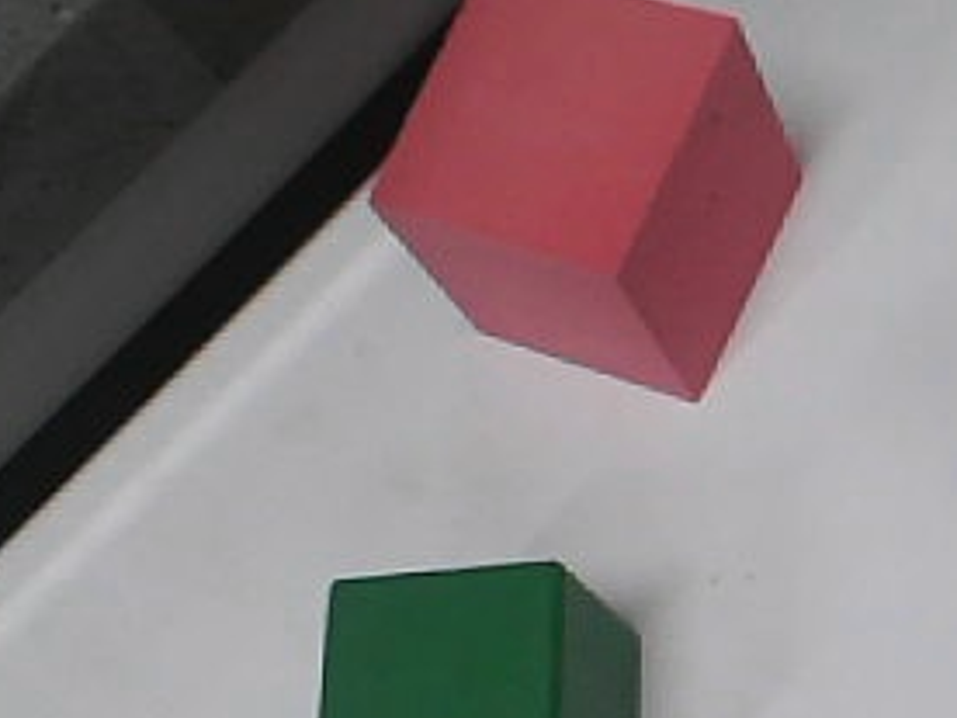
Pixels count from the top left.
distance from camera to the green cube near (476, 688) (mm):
315
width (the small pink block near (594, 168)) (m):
0.08
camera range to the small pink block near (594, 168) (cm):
33
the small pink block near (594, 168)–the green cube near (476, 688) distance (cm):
10
